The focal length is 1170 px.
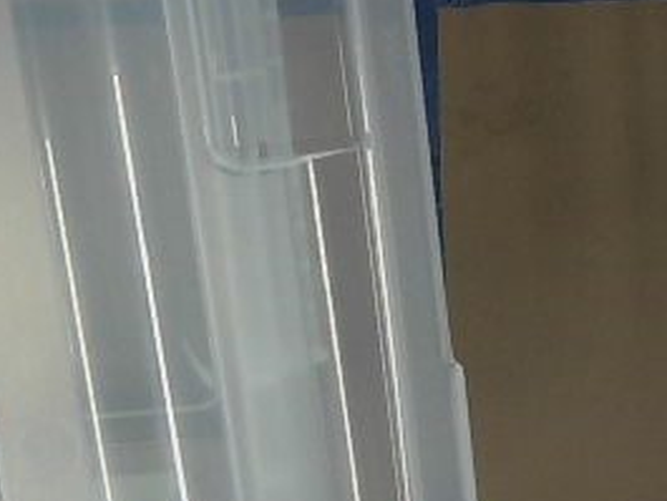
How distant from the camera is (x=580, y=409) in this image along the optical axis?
48.7 cm

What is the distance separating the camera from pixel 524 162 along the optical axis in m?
0.467

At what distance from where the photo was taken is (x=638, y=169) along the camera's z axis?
0.465 metres

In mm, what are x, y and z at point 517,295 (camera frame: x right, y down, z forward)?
(75, 19, 478)

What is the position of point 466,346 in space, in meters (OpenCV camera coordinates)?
(0.056, 0.040, 0.486)

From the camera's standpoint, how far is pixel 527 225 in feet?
1.547

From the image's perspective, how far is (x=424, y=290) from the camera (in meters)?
0.291

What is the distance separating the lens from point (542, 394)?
486 mm

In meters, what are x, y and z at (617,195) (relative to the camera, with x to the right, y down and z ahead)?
(0.115, -0.022, 0.467)

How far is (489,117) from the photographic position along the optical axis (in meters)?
0.463

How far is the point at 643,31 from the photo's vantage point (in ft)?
1.488

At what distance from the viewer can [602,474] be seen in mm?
492
